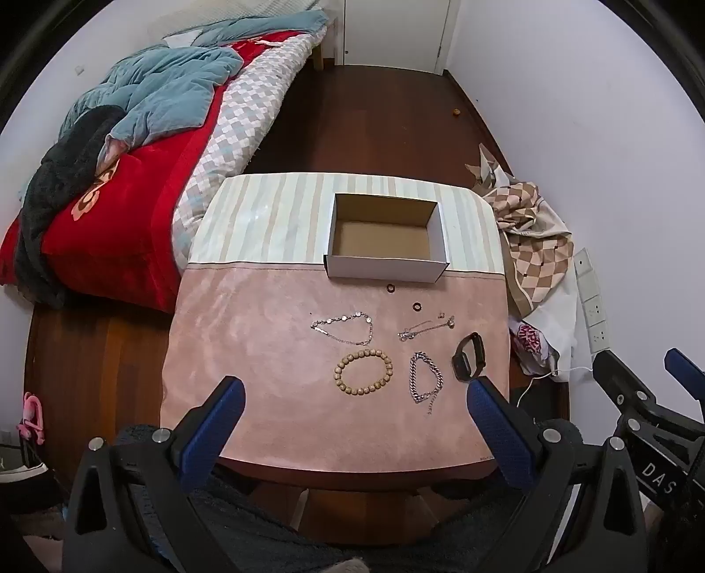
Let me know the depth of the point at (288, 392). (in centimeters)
Approximately 37.0 centimeters.
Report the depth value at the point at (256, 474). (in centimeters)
Around 33.1 centimeters.
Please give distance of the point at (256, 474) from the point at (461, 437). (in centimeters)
The distance is about 31.9 centimeters.
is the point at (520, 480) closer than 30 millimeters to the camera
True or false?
False
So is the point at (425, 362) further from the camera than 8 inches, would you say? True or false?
True
